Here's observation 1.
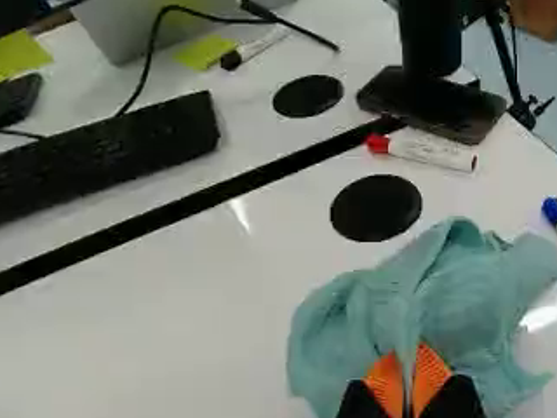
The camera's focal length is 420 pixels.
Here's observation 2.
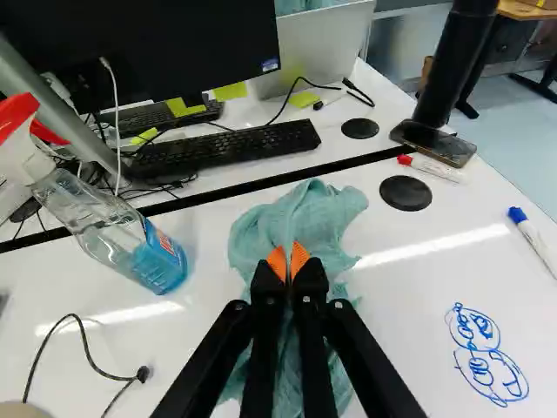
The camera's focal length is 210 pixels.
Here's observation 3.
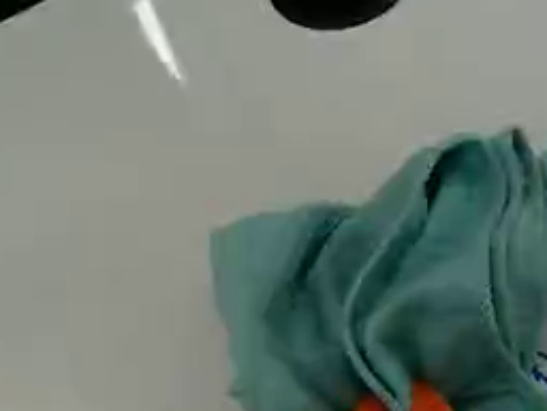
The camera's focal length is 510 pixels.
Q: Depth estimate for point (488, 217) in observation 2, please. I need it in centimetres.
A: 33.8
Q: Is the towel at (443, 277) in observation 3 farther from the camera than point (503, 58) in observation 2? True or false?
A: false
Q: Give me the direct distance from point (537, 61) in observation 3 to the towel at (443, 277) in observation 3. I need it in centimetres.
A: 19.3
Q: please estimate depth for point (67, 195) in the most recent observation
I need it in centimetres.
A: 31.8
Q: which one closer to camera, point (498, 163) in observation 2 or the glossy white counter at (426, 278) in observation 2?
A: glossy white counter at (426, 278) in observation 2
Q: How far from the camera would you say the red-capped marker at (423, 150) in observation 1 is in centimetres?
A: 42.1
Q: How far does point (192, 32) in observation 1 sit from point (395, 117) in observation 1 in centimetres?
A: 40.6
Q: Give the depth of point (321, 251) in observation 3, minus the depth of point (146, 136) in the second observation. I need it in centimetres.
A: -40.1
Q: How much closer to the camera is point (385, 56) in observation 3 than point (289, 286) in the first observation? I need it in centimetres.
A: 6.6
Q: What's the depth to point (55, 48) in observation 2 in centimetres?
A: 31.0
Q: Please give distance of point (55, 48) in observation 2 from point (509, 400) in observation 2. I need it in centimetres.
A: 77.4
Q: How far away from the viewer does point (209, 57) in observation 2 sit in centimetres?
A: 38.6
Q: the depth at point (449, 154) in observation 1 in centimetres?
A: 40.4
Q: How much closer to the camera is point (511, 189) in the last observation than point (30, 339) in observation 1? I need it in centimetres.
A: 27.2
